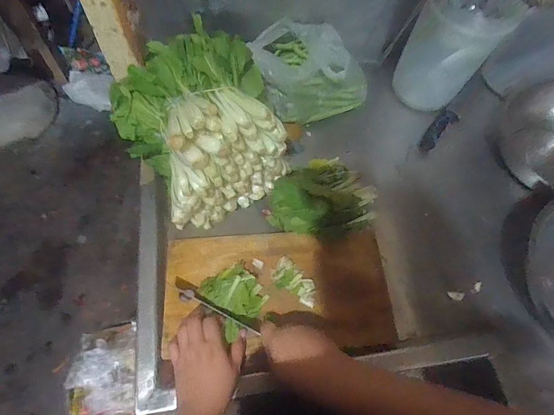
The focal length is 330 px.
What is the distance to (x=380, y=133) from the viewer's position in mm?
740

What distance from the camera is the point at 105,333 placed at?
86.7cm

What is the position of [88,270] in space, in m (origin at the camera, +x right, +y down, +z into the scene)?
(-0.724, 0.243, 1.284)

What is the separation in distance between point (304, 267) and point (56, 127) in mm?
1613

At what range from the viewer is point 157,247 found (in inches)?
21.04

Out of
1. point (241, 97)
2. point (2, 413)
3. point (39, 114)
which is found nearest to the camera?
point (241, 97)

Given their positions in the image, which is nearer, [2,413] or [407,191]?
[407,191]

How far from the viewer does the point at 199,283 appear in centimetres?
50.1

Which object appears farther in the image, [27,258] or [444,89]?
[27,258]

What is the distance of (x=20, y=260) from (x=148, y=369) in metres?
1.19

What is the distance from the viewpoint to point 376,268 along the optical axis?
1.756 feet

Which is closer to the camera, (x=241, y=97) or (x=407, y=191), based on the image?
(x=241, y=97)

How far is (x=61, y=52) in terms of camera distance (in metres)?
1.57

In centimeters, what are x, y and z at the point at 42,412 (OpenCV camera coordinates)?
(-75.2, 65.9, 107.3)

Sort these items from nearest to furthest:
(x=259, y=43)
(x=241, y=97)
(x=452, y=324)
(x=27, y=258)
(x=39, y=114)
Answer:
1. (x=241, y=97)
2. (x=452, y=324)
3. (x=259, y=43)
4. (x=27, y=258)
5. (x=39, y=114)

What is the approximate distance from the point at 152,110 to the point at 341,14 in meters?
0.48

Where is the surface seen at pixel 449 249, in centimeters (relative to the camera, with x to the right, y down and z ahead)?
(30.9, 7.5, 59.8)

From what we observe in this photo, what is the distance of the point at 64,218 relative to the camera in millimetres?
1379

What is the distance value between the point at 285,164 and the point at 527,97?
514 mm

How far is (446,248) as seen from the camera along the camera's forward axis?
0.60 m

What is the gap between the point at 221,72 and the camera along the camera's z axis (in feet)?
1.59

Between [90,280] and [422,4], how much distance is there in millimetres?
1344

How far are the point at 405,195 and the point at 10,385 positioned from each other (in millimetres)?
1343
